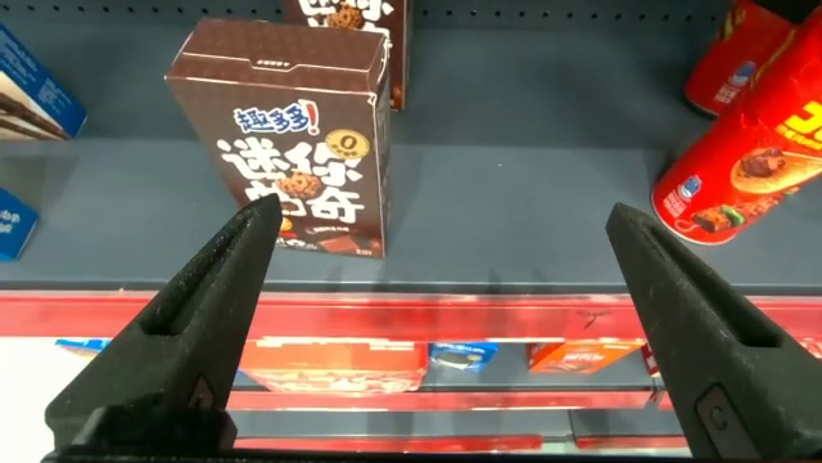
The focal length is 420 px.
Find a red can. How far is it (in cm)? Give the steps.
Position in the image: (754, 158)
Edge pixels: (731, 105), (811, 177)
Size in pixels = √((811 - 731)² + (177 - 105)²) = 108 px
True size ≈ 6.2 cm
Distance = focal length · true size / size in pixels = 420 · 6.2 / 108 = 24.1 cm
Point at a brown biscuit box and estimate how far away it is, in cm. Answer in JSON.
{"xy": [278, 84], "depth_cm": 17.6}
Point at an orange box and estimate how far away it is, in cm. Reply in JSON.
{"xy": [583, 355], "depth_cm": 59.0}
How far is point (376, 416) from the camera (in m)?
1.06
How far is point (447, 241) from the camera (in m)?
0.31
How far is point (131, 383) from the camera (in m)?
0.07
